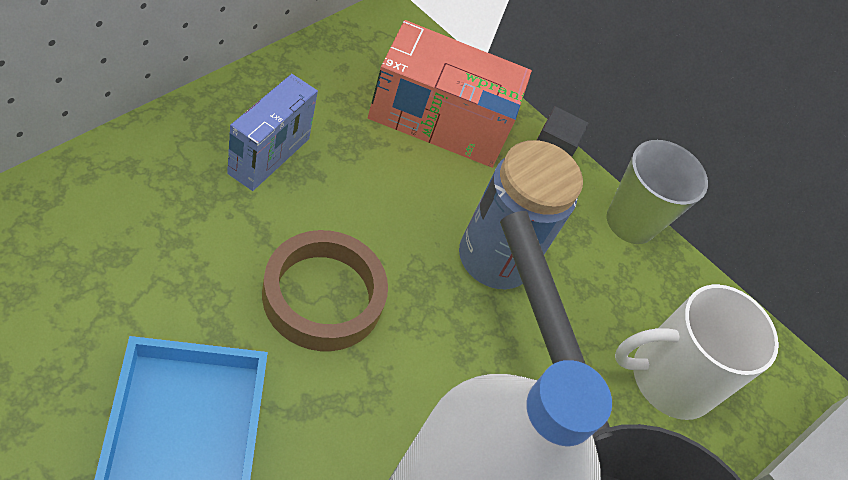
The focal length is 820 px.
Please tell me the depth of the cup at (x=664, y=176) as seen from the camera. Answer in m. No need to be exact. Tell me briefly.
It's 0.78 m away.
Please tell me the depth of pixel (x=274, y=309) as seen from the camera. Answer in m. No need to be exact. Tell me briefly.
It's 0.63 m away.
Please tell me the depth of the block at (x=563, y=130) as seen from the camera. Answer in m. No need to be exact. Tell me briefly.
It's 0.79 m away.
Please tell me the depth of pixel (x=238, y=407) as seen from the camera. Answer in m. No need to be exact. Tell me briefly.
It's 0.60 m away.
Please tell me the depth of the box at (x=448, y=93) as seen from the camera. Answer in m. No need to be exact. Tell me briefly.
It's 0.74 m away.
